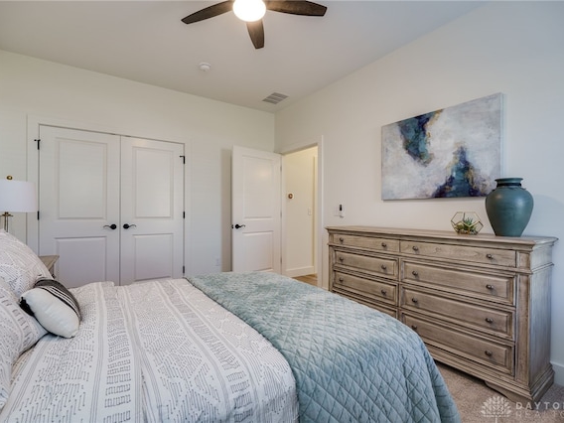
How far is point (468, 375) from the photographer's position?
77.3 inches

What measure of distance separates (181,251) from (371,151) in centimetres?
271

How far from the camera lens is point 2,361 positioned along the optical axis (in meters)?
0.76

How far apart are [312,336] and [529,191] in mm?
1921

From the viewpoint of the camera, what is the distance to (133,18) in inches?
90.0

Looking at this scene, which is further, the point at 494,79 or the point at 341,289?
the point at 341,289

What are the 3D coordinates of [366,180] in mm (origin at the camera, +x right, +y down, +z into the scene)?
(928, -343, 3095)

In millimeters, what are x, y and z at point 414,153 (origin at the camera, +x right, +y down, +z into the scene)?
(1219, -536, 2614)

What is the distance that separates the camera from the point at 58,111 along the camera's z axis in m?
2.99

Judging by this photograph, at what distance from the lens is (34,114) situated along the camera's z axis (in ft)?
9.42

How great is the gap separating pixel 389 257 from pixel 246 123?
119 inches

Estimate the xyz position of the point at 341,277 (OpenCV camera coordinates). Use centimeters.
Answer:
(57, 64, 272)

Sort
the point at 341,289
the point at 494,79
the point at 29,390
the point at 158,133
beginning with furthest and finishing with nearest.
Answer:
the point at 158,133, the point at 341,289, the point at 494,79, the point at 29,390

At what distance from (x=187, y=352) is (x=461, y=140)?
245 cm

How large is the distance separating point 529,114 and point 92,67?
4.09m

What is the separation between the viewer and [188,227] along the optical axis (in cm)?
378

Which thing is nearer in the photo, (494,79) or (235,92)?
(494,79)

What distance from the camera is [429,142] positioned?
250 centimetres

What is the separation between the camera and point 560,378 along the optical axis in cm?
187

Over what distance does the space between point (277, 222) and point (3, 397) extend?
12.2 feet

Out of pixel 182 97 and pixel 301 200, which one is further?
pixel 301 200

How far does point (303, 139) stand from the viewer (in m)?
3.97

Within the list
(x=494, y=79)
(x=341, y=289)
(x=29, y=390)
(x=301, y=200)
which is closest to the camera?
(x=29, y=390)
